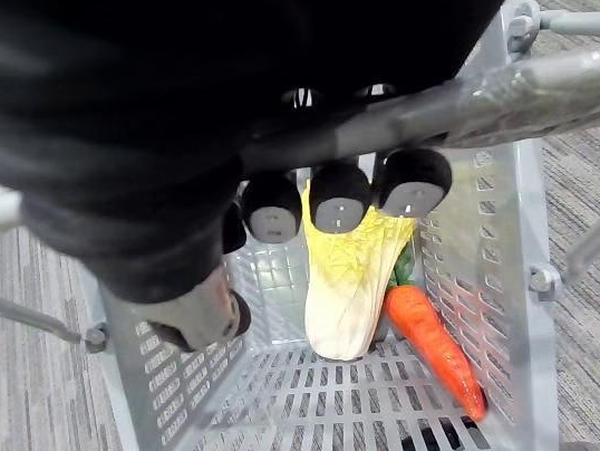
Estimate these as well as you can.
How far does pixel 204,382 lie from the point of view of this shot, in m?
Looks like 0.294 m.
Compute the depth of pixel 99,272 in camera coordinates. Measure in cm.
The depth is 6.5 cm.
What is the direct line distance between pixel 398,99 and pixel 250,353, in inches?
Around 14.1 in, point to point.
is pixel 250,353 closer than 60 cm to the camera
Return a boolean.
True
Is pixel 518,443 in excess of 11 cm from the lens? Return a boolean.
True
